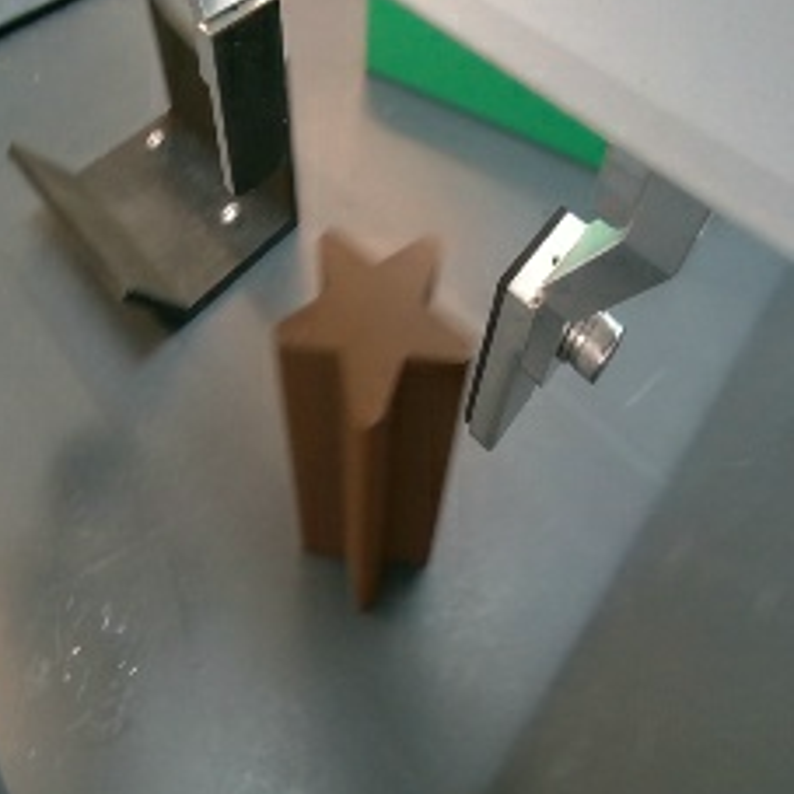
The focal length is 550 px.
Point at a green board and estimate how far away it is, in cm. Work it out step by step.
Pixel: (407, 50)
Edges: (368, 26), (567, 157)
Apparent size = √((567 − 368)² + (157 − 26)²) = 238 px
True size ≈ 14.6 cm
Distance from the camera = focal length × true size ÷ apparent size = 550 × 14.6 ÷ 238 = 33.7 cm
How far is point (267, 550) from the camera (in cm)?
22.5
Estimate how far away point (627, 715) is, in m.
0.17
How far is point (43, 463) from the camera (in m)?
0.25
